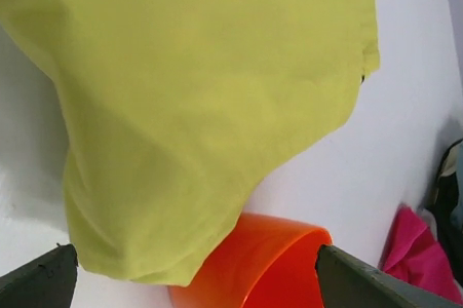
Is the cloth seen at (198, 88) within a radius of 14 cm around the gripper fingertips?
Yes
